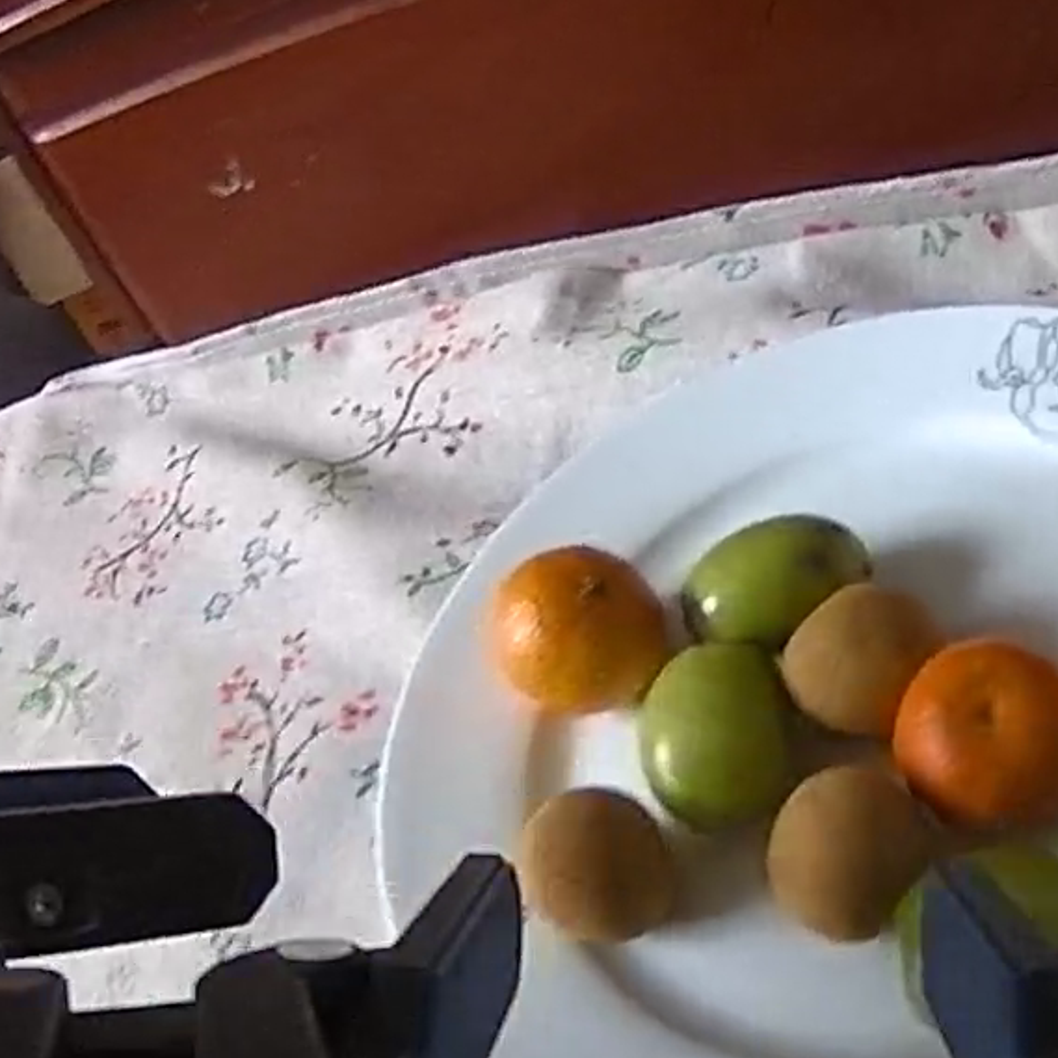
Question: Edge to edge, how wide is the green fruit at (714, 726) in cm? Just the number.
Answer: 2.7

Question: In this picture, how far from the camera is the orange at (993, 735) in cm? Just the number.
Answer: 22.2

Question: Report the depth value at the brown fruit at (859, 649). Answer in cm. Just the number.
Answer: 24.5

